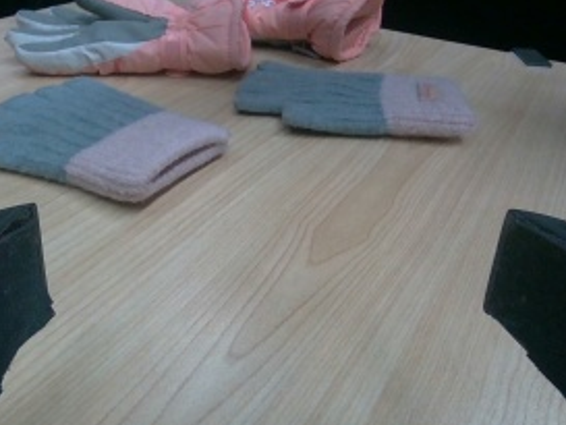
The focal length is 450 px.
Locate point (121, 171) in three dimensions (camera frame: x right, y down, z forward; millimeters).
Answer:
(-81, -21, 216)

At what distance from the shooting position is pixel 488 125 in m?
0.32

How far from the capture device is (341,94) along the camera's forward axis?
318mm

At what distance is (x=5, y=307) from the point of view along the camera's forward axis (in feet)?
0.24

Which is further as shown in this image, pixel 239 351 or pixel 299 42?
pixel 299 42

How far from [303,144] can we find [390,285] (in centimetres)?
12.0

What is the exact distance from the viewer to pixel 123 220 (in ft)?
0.68

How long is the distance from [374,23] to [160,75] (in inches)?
8.17

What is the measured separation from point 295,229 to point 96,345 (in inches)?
4.06

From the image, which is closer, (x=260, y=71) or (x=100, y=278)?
(x=100, y=278)

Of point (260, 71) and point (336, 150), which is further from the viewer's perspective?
point (260, 71)

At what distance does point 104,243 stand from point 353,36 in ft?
1.01

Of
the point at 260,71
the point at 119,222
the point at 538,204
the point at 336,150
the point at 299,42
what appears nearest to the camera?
the point at 119,222

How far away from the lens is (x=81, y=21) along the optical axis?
37.3 centimetres

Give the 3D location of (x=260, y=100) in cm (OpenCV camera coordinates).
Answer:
(-1.6, -7.7, 30.9)

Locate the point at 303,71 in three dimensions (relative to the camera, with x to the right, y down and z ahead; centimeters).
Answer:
(1.5, -11.0, 35.6)

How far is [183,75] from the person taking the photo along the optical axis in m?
0.36

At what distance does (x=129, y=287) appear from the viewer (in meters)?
0.18

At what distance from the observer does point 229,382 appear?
0.488ft

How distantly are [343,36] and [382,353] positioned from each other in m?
0.29

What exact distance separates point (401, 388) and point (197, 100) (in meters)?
0.24

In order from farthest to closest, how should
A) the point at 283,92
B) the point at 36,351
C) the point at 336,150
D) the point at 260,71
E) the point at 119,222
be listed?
the point at 260,71
the point at 283,92
the point at 336,150
the point at 119,222
the point at 36,351

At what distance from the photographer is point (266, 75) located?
0.34 m
